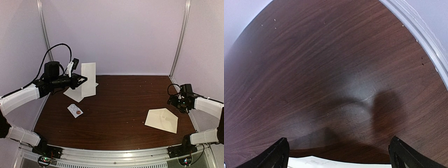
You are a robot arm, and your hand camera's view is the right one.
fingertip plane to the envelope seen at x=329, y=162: 2.9cm
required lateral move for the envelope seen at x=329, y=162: Left
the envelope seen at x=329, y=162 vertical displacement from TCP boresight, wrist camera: Down: 8.5cm
